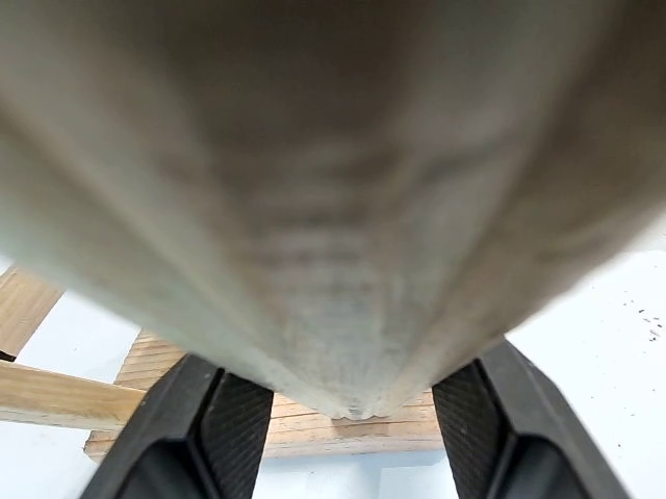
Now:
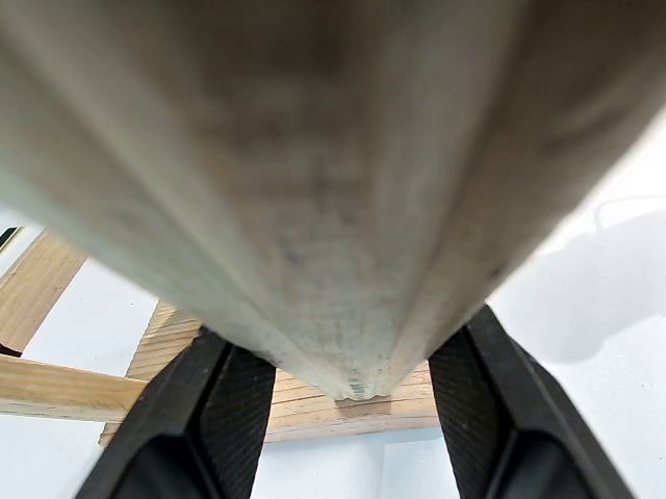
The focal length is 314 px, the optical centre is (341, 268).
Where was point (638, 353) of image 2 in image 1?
[573, 316]
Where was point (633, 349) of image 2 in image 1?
[569, 313]
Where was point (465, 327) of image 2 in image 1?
on the gripper
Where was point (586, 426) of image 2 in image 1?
on the gripper
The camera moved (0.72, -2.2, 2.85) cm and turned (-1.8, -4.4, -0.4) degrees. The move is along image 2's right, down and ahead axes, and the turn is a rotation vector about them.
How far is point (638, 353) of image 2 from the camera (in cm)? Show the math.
Match in image 1: (573, 316)
Lens distortion: small
Corrected for the turn = (573, 316) rotated by (1.8, 4.4, 0.4) degrees = (611, 310)
Shift in y = 310 - 353 = -43 px
Pixels from centre = 310 - 268 = 42 px
Depth = (focal length * move down - pixels from centre * move ahead) / shift = (314 * (-2.2) - 42 * 2.85) / (-43) = (-690.8 - 119.7) / (-43) = -810.5 / (-43) = 18.8 cm
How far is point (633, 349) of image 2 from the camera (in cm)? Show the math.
Match in image 1: (569, 313)
Lens distortion: small
Corrected for the turn = (569, 313) rotated by (1.8, 4.4, 0.4) degrees = (607, 307)
Shift in y = 307 - 349 = -42 px
Pixels from centre = 307 - 268 = 39 px
Depth = (focal length * move down - pixels from centre * move ahead) / shift = (314 * (-2.2) - 39 * 2.85) / (-42) = (-690.8 - 111.15) / (-42) = -801.95 / (-42) = 19.1 cm
